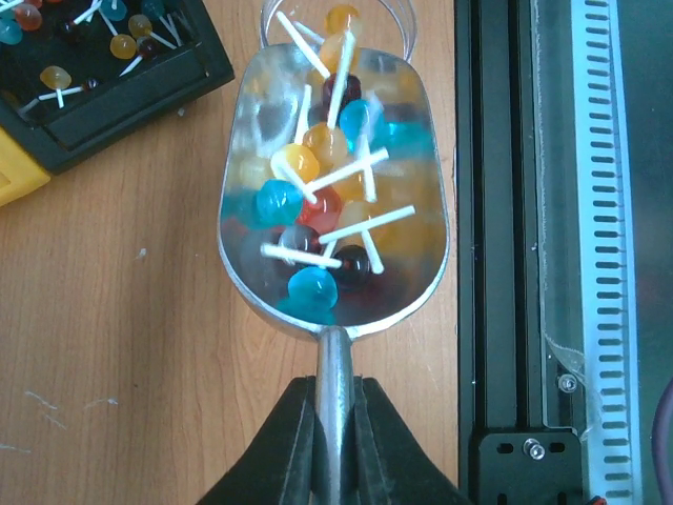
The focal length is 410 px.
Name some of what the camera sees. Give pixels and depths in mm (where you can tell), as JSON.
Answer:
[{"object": "silver scoop", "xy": [416, 276]}, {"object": "black rail", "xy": [505, 253], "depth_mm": 282}, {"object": "clear jar", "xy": [391, 15]}]

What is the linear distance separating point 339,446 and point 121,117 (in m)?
0.229

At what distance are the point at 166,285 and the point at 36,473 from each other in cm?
13.0

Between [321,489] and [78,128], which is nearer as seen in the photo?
[321,489]

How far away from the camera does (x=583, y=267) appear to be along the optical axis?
11.22 inches

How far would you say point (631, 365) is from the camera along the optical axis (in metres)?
0.282

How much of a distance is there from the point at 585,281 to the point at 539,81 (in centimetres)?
14.7

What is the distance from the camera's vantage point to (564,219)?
0.942 ft

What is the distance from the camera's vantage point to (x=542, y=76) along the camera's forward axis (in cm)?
29.8

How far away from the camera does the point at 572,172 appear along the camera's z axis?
0.958 ft

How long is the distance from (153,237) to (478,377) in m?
0.230

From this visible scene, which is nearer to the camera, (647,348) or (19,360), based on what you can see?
(19,360)

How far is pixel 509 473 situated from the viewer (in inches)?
10.24

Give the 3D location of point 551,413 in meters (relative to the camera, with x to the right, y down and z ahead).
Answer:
(0.146, 0.106, 0.271)

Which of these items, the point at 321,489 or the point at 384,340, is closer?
the point at 321,489

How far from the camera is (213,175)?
0.266 m

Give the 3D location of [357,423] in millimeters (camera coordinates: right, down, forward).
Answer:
(4, 30, 73)

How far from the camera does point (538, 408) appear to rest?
0.271m
